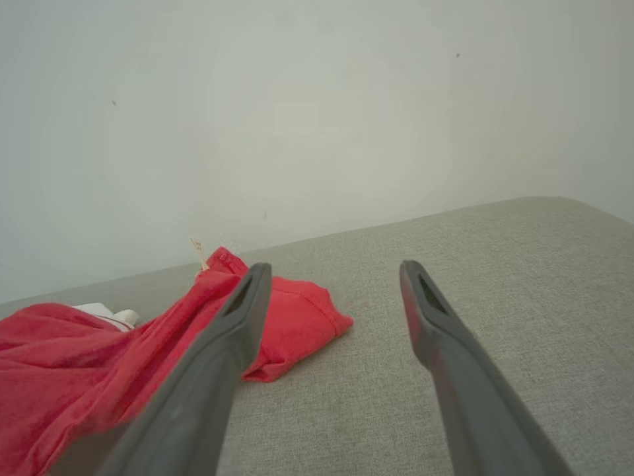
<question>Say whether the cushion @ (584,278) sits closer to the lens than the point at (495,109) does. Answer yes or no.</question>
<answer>Yes</answer>
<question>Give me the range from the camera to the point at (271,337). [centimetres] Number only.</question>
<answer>23.8</answer>
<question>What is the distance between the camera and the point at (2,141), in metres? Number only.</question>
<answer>0.634</answer>
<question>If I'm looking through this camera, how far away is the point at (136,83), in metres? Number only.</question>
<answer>0.583</answer>
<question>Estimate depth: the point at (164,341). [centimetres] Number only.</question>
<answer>25.2</answer>
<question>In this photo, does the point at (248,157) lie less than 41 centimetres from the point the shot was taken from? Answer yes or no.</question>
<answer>No</answer>
